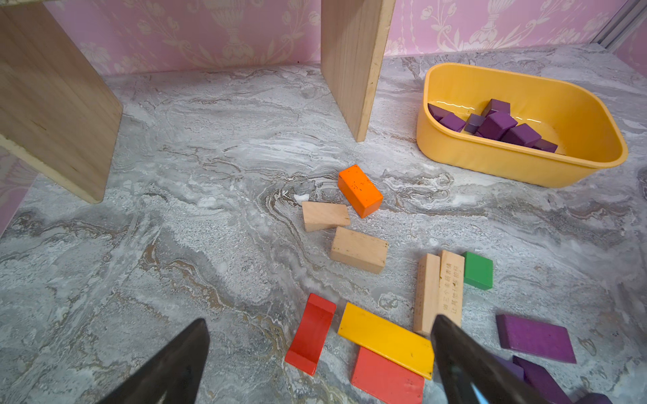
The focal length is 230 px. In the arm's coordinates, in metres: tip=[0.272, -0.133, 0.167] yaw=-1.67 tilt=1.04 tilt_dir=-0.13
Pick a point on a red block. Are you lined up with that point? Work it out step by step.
Red block: pixel (304, 352)
Where the gripper would land, going straight down: (315, 342)
Gap right in the image ≈ -0.010 m
Gap up in the image ≈ -0.007 m
Image right, in the arm's axes = (cos(yaw), sin(yaw)) = (cos(-1.67), sin(-1.67)) = (-0.099, -0.995)
Image up, in the arm's axes = (-sin(yaw), cos(yaw)) = (0.995, -0.099)
Move = gap right * image right + gap up * image up = -0.010 * (-0.099, -0.995) + (-0.007) * (0.995, -0.099) = (-0.006, 0.011) m
New position = tip + move = (0.272, -0.133) + (-0.006, 0.011) = (0.266, -0.122) m
Length of the move = sqrt((-0.006)^2 + 0.011^2) = 0.013 m
Lined up (within 0.02 m)? 0.013 < 0.02, so yes
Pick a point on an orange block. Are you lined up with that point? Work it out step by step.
Orange block: pixel (356, 186)
Where the gripper would land, going straight down: (315, 342)
Gap right in the image ≈ 0.050 m
Gap up in the image ≈ 0.161 m
Image right, in the arm's axes = (cos(yaw), sin(yaw)) = (cos(-1.67), sin(-1.67)) = (-0.099, -0.995)
Image up, in the arm's axes = (-sin(yaw), cos(yaw)) = (0.995, -0.099)
Move = gap right * image right + gap up * image up = 0.050 * (-0.099, -0.995) + 0.161 * (0.995, -0.099) = (0.155, -0.066) m
New position = tip + move = (0.272, -0.133) + (0.155, -0.066) = (0.427, -0.199) m
Length of the move = sqrt(0.155^2 + (-0.066)^2) = 0.168 m
Lined up (within 0.02 m)? 0.168 >= 0.02, so no
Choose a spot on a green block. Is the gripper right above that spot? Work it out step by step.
Green block: pixel (479, 267)
Where the gripper would land, going straight down: (315, 342)
Gap right in the image ≈ 0.183 m
Gap up in the image ≈ 0.066 m
Image right, in the arm's axes = (cos(yaw), sin(yaw)) = (cos(-1.67), sin(-1.67)) = (-0.099, -0.995)
Image up, in the arm's axes = (-sin(yaw), cos(yaw)) = (0.995, -0.099)
Move = gap right * image right + gap up * image up = 0.183 * (-0.099, -0.995) + 0.066 * (0.995, -0.099) = (0.048, -0.189) m
New position = tip + move = (0.272, -0.133) + (0.048, -0.189) = (0.320, -0.322) m
Length of the move = sqrt(0.048^2 + (-0.189)^2) = 0.195 m
Lined up (within 0.02 m)? 0.195 >= 0.02, so no
